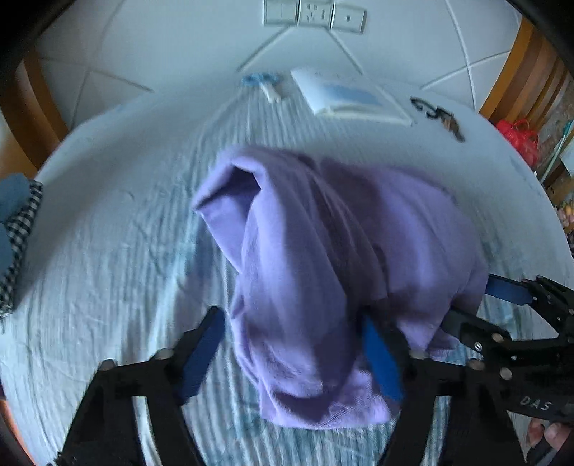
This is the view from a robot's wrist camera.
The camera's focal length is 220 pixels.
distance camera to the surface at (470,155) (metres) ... 0.271
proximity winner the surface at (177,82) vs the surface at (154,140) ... surface at (154,140)
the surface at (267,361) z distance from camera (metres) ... 0.092
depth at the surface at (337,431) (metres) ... 0.118
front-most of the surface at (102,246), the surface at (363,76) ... surface at (102,246)
